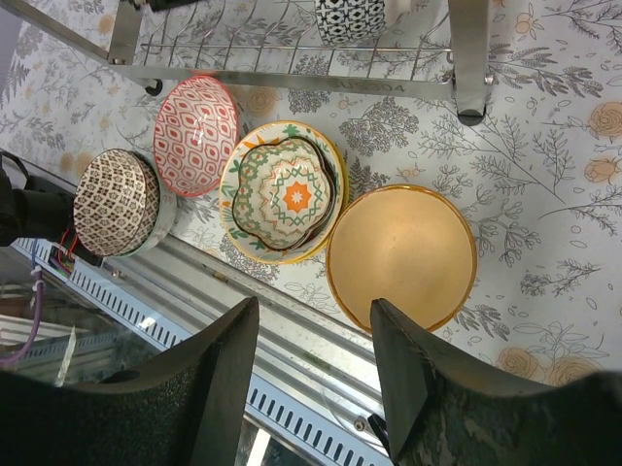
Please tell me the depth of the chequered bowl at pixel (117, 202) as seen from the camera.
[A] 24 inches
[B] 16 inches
[B]
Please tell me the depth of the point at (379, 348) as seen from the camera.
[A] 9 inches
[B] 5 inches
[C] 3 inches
[B]
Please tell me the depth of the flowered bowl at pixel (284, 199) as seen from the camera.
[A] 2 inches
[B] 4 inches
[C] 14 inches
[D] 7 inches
[C]
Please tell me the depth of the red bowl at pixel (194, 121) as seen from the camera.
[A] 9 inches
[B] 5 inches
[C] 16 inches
[C]
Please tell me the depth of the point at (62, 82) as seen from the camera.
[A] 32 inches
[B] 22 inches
[B]
